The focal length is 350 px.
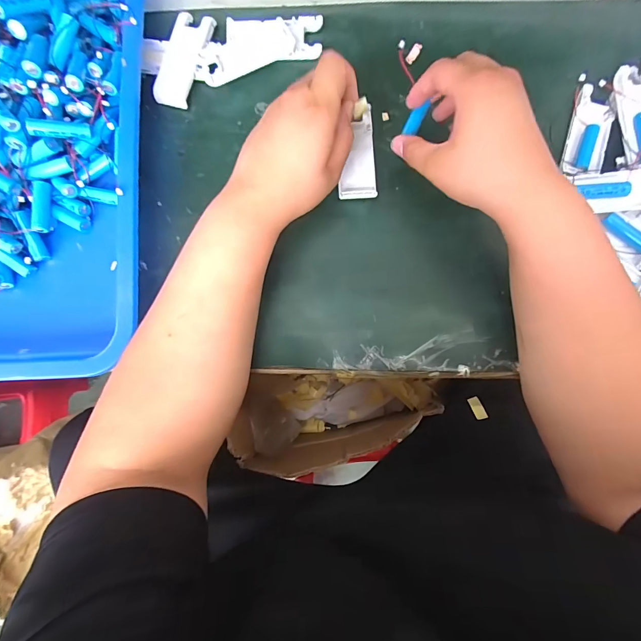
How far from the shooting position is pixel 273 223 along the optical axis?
0.291 m

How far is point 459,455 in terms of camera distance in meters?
0.450

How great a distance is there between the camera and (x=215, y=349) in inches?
11.20

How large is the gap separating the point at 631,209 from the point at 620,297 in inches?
5.75

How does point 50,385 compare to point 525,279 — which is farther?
point 50,385

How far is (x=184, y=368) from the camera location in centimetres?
27.8

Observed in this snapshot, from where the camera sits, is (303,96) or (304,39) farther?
(304,39)

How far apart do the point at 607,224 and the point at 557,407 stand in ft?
0.631

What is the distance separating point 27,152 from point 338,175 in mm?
297

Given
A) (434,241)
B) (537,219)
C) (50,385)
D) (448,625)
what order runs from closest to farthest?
(448,625), (537,219), (434,241), (50,385)

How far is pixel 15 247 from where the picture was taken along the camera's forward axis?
1.133 ft

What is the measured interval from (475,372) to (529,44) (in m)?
0.351

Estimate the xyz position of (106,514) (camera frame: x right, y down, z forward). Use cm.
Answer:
(-15.0, 13.6, 24.5)

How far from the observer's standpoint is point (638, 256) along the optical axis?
12.87 inches

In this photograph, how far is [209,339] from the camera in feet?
0.922

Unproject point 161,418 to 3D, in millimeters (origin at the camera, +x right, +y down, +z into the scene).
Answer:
(-124, 77, 274)

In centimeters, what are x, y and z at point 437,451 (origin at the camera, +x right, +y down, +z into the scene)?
(16.0, 17.8, 46.1)

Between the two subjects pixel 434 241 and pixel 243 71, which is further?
pixel 243 71

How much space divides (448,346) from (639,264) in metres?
0.201

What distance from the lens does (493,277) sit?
0.329 meters

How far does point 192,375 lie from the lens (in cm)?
27.9

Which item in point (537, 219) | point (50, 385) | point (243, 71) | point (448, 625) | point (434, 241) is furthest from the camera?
point (50, 385)

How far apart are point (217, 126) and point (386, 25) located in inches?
8.74
